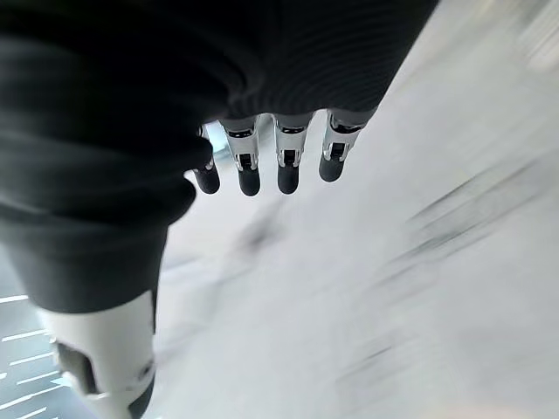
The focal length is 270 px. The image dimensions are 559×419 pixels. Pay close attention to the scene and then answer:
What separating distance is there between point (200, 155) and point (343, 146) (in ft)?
0.368

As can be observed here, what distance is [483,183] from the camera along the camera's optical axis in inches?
22.22

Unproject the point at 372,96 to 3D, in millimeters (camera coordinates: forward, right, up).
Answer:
(86, 33, 40)

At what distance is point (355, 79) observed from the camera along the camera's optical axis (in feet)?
0.251

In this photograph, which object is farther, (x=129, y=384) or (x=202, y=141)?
(x=129, y=384)

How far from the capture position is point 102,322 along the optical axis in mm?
67

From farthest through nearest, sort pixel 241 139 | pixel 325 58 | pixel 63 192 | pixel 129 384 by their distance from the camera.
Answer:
pixel 241 139 → pixel 129 384 → pixel 325 58 → pixel 63 192

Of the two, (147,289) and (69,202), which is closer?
(69,202)

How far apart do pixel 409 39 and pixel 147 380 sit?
0.429ft

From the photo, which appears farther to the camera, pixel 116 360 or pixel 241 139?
pixel 241 139

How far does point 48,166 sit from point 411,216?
0.686 metres

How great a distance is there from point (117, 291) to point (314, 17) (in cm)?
7.3

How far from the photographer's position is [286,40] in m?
0.060

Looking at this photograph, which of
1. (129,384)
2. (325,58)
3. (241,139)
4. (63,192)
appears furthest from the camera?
(241,139)

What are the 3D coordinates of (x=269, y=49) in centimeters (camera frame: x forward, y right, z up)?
(6.1, 0.1, 3.9)

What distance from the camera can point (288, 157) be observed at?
0.170m

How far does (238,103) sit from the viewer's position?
0.079m

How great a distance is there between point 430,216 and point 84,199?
677mm

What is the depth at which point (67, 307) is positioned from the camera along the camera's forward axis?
0.201ft

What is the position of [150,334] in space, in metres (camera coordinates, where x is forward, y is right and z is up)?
(0.087, -0.036, -0.035)

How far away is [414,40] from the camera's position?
0.222 ft

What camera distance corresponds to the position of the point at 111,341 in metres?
0.071
